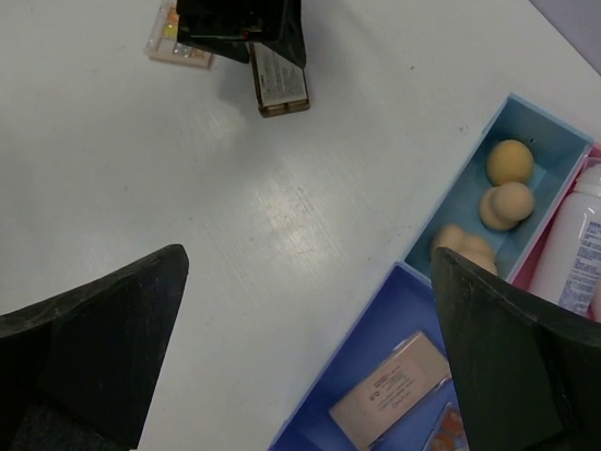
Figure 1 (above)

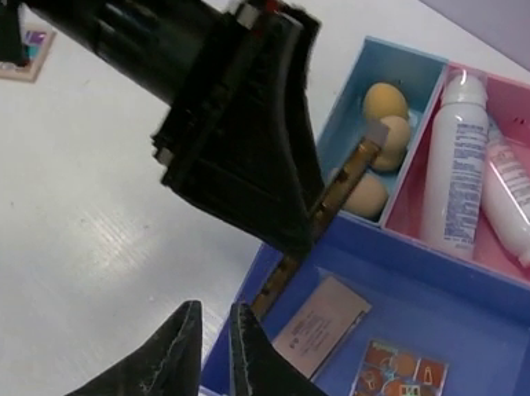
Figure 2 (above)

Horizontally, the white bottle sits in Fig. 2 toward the right.
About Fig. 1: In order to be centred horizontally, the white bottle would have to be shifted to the left.
